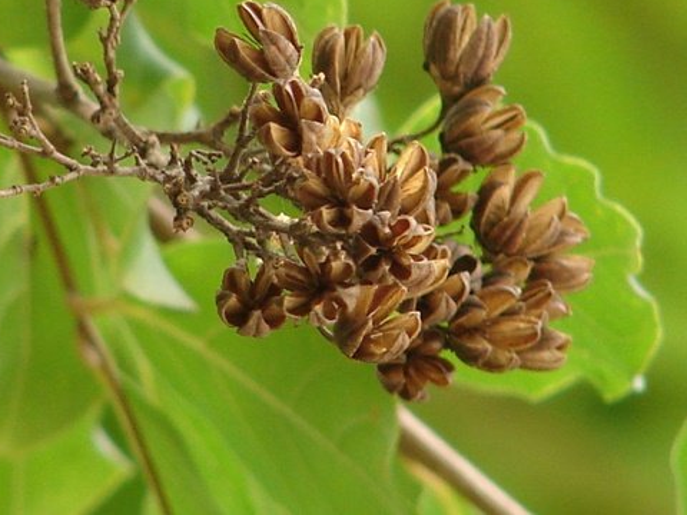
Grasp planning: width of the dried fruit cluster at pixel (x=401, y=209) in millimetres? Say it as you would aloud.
Fifty-seven millimetres.
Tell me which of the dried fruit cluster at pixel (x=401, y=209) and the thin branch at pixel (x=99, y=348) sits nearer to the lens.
The dried fruit cluster.
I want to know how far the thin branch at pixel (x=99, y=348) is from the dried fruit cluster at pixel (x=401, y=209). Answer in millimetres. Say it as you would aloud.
One hundred nine millimetres.
